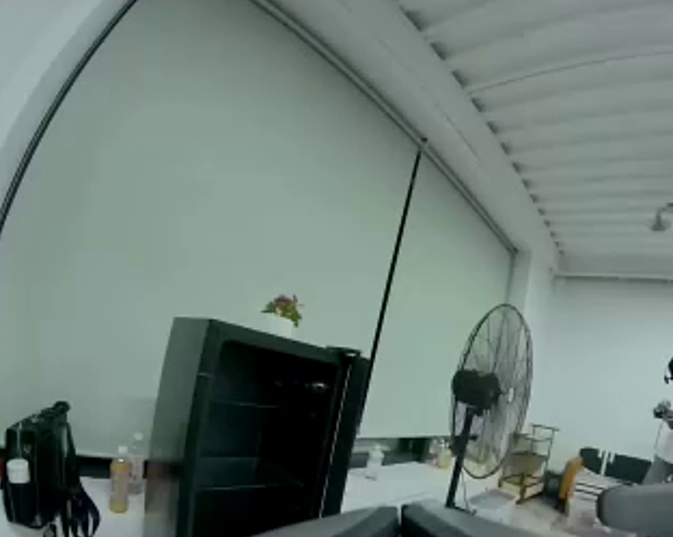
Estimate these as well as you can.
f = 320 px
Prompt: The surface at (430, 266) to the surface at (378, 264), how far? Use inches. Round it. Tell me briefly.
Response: Taking depth into account, the surface at (430, 266) and the surface at (378, 264) are 21 inches apart.

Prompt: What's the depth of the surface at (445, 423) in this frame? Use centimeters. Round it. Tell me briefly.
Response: The surface at (445, 423) sits 226 centimeters from the camera.

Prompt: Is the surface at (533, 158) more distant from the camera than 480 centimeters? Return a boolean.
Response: False

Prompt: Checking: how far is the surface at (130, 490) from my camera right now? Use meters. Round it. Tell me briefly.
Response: The distance between the lens and the surface at (130, 490) is 0.93 meters.

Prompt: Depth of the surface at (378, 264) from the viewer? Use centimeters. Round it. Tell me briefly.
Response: The camera sees the surface at (378, 264) at a depth of 190 centimeters.

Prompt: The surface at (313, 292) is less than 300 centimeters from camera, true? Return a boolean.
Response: True

